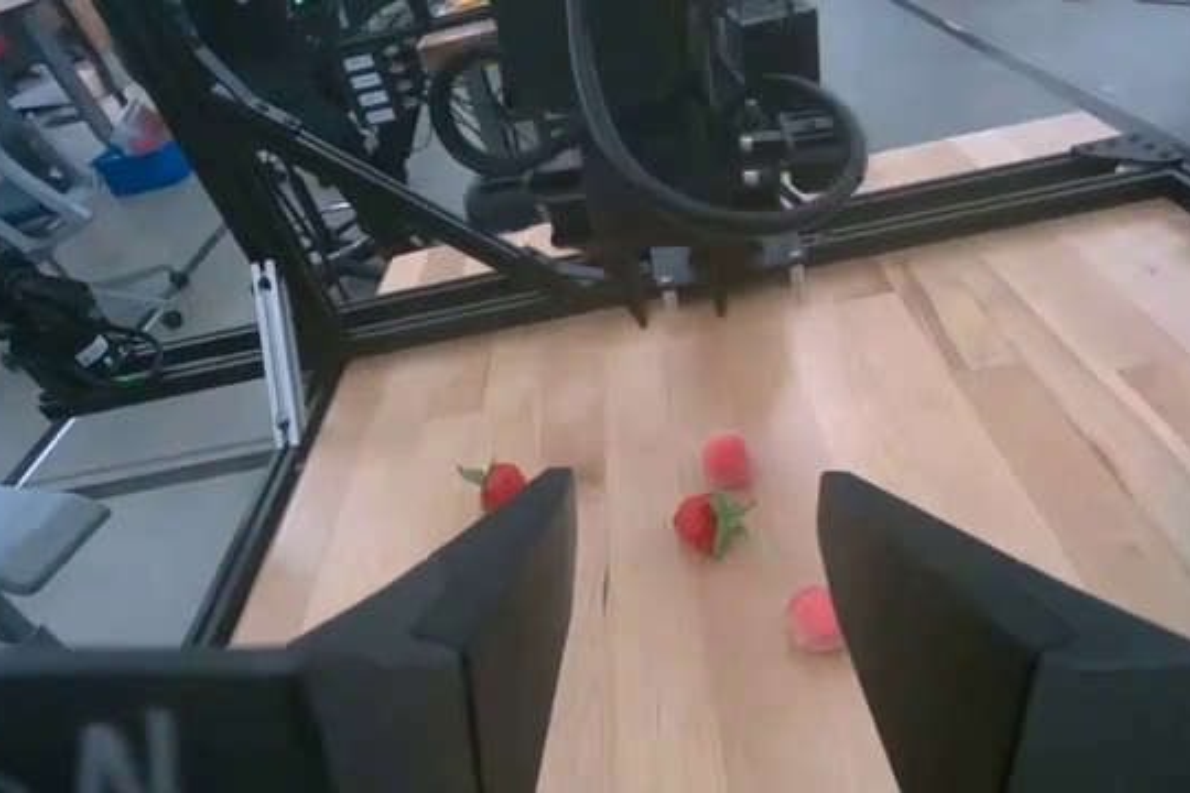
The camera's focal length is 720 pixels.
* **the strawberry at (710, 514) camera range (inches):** 16
